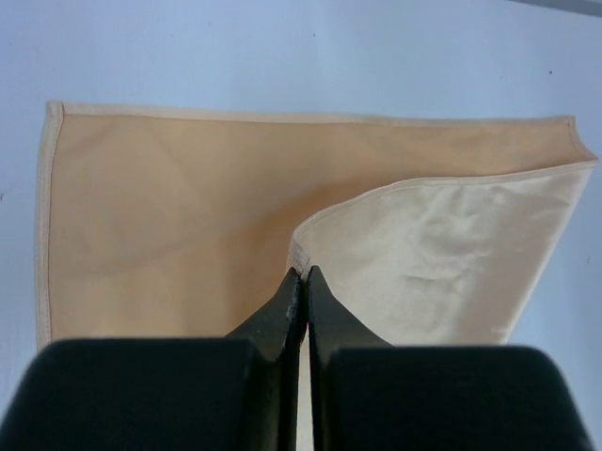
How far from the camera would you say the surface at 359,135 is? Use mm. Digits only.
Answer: 309
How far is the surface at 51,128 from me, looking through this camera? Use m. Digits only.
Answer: 0.239
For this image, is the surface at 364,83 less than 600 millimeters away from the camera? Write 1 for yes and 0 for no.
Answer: 1
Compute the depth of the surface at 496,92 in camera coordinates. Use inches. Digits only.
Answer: 14.3
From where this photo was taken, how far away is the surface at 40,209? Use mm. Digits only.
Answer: 231
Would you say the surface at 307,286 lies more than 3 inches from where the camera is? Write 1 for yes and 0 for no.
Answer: 1
